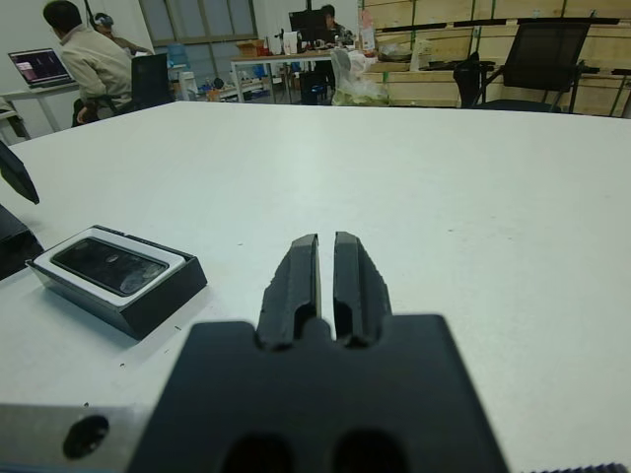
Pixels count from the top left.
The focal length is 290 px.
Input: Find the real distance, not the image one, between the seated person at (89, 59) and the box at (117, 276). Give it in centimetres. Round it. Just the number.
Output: 239
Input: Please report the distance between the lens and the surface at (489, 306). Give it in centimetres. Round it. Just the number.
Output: 16
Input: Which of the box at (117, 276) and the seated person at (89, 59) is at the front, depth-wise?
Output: box
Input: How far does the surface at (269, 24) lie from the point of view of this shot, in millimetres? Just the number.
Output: 4331
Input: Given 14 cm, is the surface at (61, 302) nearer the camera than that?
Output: no
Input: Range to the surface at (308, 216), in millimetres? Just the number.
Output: 251
